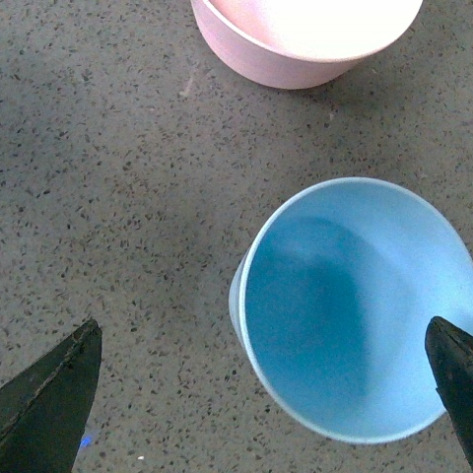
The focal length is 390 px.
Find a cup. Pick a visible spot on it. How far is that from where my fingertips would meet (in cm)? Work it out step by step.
Where the fingertips would meet: at (260, 329), depth ~ 10.0 cm
Cup: at (342, 281), depth ~ 18.7 cm
Ahead = object depth - fingertip depth = 18.7 - 10.0 = 8.7 cm
Right of the fingertips ~ 4.6 cm
Down from the fingertips ~ -0.3 cm
Distance = sqrt(ahead**2 + right**2 + down**2) = sqrt(8.7**2 + 4.6**2 + (-0.3)**2) = 9.8 cm
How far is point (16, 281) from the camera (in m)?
0.171
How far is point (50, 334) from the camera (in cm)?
17.0
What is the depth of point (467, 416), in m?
0.085
